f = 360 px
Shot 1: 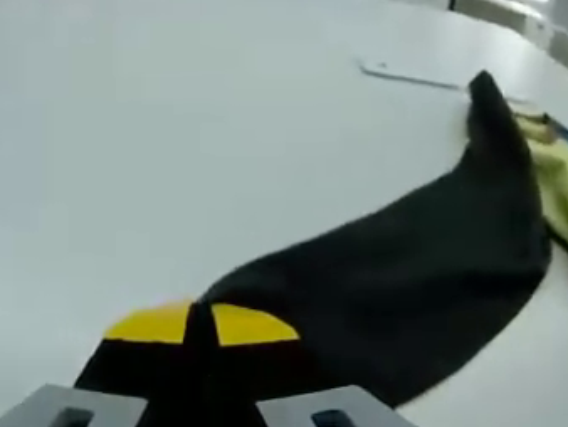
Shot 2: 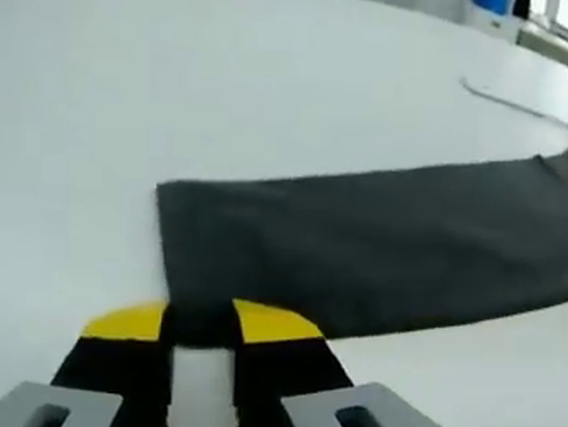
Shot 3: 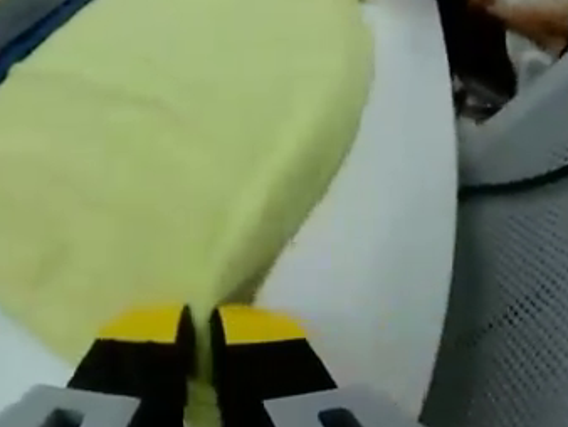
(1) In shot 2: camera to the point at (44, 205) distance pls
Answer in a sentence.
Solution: The range from the camera to the point at (44, 205) is 0.150 meters.
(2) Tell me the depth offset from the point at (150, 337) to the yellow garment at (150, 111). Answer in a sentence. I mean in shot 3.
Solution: The depth offset of the yellow garment at (150, 111) relative to the point at (150, 337) is 0.080 meters.
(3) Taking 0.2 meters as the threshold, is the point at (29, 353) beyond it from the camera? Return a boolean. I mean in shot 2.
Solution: false
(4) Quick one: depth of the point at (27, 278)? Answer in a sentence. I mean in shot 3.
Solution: Seen from the camera, the point at (27, 278) lies at a depth of 0.114 meters.
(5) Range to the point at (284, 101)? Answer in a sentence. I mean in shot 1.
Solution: The distance between the camera and the point at (284, 101) comes out to 0.321 meters.
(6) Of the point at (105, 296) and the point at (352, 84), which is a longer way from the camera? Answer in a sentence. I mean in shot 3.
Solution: As for the point at (105, 296) and the point at (352, 84), the farther away is the point at (352, 84).
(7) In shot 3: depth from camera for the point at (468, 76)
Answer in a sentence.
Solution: Judging by eye, the point at (468, 76) is 1.013 meters from the camera.
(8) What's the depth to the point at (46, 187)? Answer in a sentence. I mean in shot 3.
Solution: Seen from the camera, the point at (46, 187) lies at a depth of 0.135 meters.
